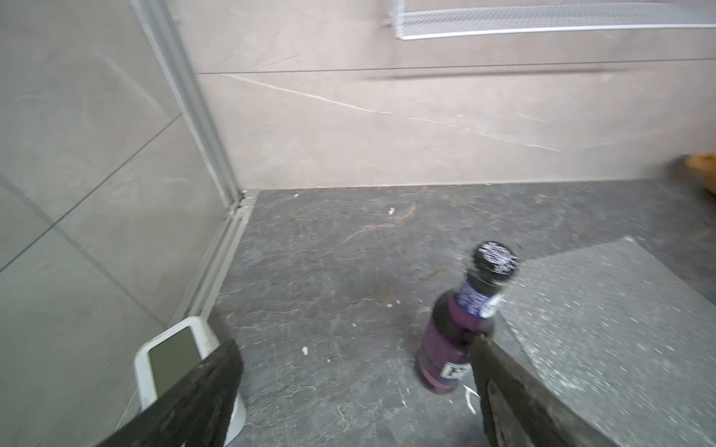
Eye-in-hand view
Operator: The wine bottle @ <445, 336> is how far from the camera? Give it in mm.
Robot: 220 mm
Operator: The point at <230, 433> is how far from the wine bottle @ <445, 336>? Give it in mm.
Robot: 245 mm
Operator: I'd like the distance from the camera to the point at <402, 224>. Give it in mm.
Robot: 483 mm
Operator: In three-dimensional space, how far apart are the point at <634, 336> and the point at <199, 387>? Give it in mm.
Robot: 492 mm
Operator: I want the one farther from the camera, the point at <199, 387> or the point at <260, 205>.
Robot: the point at <260, 205>
